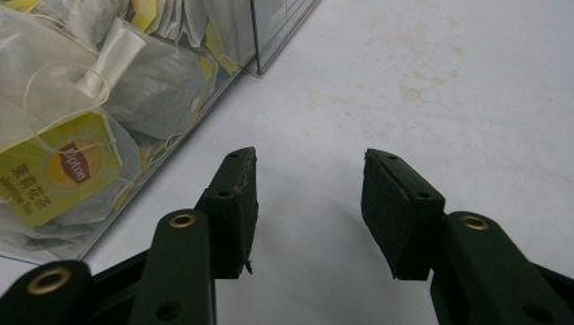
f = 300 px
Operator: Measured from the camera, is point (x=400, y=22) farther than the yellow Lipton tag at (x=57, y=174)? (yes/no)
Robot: Yes.
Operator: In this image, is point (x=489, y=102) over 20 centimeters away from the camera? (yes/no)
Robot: No.
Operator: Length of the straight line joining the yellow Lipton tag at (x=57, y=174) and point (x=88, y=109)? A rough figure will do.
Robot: 2 centimeters.
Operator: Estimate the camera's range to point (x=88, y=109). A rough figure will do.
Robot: 8 centimeters.
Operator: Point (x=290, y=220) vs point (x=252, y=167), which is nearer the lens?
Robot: Point (x=252, y=167).
